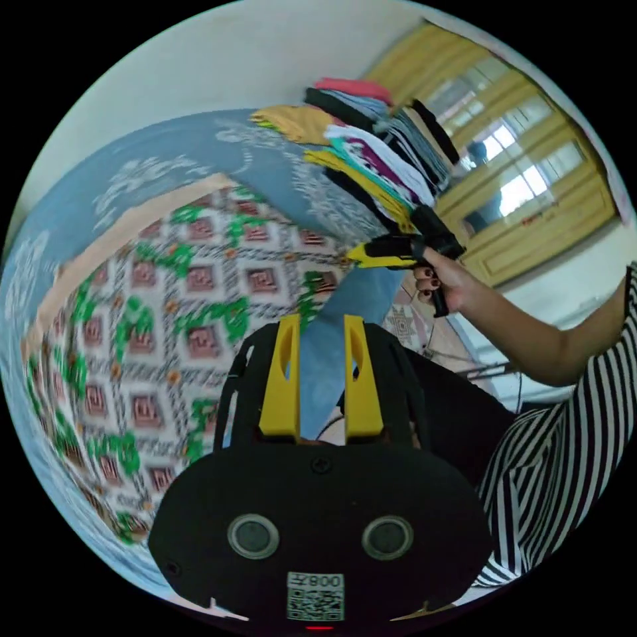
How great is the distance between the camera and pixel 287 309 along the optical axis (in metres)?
0.285

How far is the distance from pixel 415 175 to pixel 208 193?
52.8cm

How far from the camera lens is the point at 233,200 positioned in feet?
1.017

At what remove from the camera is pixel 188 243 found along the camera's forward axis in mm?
250

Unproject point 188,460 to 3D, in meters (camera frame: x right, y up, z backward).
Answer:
(-0.169, -0.176, -0.162)

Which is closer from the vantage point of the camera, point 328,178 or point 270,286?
point 270,286

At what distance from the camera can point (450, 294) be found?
25.3cm

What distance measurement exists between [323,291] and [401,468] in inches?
11.66

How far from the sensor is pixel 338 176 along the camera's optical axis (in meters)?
0.458

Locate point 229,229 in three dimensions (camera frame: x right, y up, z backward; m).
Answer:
(-0.163, 0.167, -0.288)

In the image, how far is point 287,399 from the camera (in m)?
0.072

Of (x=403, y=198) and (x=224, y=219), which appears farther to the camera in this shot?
(x=403, y=198)

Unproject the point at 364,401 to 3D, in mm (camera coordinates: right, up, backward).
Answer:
(18, -32, -71)

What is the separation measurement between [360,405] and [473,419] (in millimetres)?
301

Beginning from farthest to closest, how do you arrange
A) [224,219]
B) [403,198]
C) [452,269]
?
[403,198] → [224,219] → [452,269]

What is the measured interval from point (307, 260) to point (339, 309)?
108 mm

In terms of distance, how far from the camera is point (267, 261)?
0.977 ft

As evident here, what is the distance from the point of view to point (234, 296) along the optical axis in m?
0.259

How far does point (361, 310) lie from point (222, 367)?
0.250m

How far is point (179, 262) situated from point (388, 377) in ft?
1.057

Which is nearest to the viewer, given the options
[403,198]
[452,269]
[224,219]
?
[452,269]

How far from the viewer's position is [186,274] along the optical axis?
23.7 centimetres
